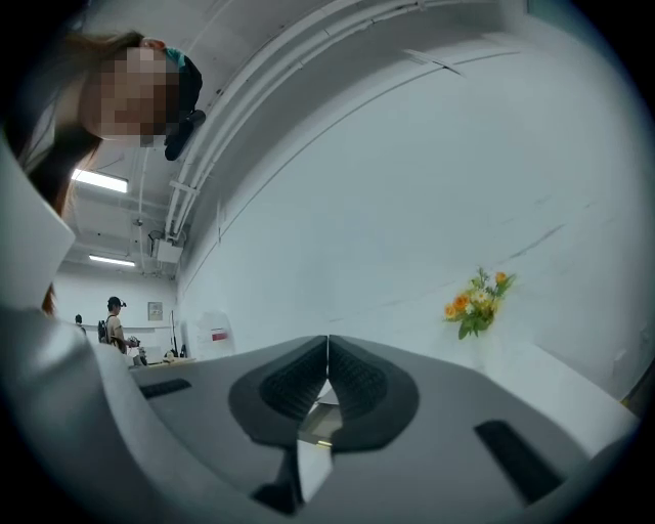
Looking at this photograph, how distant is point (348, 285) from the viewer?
0.629 m

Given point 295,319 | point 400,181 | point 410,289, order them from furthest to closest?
point 295,319
point 400,181
point 410,289

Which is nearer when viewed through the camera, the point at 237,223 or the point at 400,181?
the point at 400,181

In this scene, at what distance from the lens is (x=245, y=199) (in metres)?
1.278

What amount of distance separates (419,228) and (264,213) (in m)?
0.986

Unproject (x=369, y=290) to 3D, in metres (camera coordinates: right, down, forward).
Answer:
(0.164, 0.119, 0.577)

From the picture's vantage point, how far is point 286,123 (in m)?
1.207

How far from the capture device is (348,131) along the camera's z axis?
73.9cm

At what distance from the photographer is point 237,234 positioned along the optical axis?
125.8cm

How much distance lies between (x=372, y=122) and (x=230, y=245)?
4.811ft

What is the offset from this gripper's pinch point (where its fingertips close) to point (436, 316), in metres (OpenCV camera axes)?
(0.368, 0.137, 0.325)

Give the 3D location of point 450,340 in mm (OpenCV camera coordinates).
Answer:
(403, 265, 390)

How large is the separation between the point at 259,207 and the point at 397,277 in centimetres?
108.4

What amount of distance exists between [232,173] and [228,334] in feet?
6.125

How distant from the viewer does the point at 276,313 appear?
0.846 meters

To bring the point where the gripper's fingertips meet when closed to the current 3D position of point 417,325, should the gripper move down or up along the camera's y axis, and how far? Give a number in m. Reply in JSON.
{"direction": "down", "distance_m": 0.175}

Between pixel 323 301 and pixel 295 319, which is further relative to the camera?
pixel 295 319

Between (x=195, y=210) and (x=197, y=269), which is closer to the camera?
(x=197, y=269)

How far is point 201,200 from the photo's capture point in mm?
2214

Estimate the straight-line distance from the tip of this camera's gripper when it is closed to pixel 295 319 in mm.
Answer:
724

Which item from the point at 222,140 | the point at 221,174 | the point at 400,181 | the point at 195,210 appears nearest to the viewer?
the point at 400,181

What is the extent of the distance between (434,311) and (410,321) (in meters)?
0.087

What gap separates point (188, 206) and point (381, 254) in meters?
2.374

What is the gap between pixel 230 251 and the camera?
51.23 inches

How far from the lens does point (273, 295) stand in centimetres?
87.7

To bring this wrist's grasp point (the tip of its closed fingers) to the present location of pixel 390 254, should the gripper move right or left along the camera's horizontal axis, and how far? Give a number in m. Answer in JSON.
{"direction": "right", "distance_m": 0.242}

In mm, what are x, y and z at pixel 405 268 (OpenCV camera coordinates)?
(279, 33, 514)
